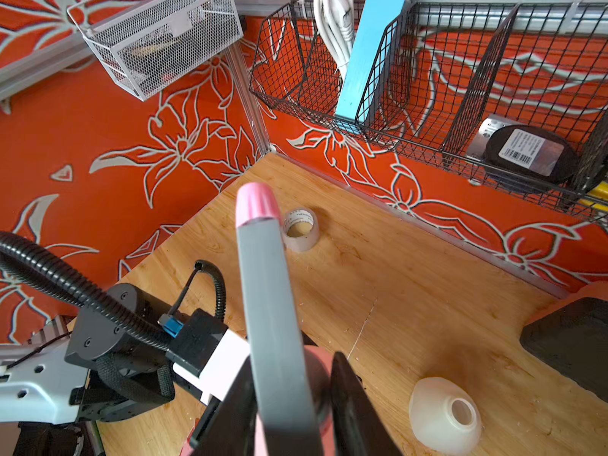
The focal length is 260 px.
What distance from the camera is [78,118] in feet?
1.669

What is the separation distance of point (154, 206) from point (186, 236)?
12.0 centimetres

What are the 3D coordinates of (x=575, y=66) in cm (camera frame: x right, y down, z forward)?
(30.4, -16.9, 29.1)

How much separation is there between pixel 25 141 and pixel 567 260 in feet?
3.282

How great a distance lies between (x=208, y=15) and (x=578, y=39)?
0.544m

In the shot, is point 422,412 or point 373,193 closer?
point 422,412

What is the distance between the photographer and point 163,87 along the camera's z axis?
46.5 centimetres

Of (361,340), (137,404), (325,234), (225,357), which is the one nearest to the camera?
(225,357)

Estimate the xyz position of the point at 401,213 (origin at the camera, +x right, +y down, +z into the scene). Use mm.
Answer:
(238, -34, 632)

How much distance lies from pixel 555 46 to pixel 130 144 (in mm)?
766

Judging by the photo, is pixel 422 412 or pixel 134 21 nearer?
pixel 422 412

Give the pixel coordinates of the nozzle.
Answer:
[271, 300]

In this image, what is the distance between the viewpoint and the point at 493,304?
475 millimetres

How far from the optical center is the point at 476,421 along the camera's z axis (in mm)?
286

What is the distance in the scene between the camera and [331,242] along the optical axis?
0.612m

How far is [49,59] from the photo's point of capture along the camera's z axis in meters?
0.432

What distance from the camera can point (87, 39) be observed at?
43.9cm

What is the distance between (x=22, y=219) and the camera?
0.511m
